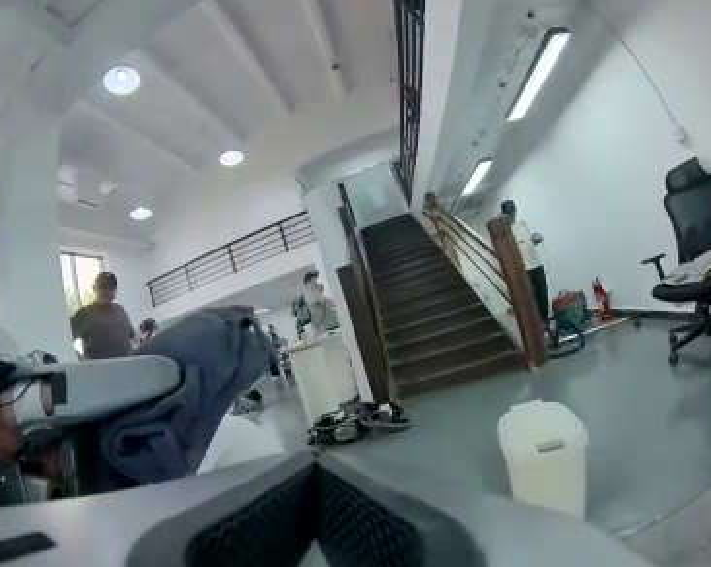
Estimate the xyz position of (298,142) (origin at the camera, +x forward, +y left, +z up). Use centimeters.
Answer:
(726.2, 143.2, 370.4)

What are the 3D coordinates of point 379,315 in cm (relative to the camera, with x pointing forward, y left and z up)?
(369.4, -31.0, -40.2)

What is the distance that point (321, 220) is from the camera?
2.710 meters

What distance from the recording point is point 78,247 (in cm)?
583.2

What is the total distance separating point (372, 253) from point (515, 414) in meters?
4.752

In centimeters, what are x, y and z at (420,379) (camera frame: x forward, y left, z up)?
(255.0, -60.0, -86.0)

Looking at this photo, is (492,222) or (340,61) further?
(340,61)

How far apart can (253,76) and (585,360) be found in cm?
715.7

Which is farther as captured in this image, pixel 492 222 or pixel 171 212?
pixel 171 212

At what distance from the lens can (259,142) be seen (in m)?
7.360

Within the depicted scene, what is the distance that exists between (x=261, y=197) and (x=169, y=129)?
2781 millimetres

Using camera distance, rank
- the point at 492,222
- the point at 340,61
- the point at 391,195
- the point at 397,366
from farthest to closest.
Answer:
the point at 391,195
the point at 340,61
the point at 397,366
the point at 492,222

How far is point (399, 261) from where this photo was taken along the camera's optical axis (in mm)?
4817

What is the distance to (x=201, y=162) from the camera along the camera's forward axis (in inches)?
275.61

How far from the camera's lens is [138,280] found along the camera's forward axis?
7488mm

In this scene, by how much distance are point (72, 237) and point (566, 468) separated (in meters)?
9.396

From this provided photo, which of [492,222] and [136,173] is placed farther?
[136,173]

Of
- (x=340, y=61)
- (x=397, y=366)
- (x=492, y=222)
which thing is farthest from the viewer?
(x=340, y=61)

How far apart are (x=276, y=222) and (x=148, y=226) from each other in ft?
14.460

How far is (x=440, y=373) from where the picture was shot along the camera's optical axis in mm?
2559

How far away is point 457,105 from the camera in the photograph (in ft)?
7.960

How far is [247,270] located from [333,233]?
15.628ft

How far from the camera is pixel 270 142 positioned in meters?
7.331
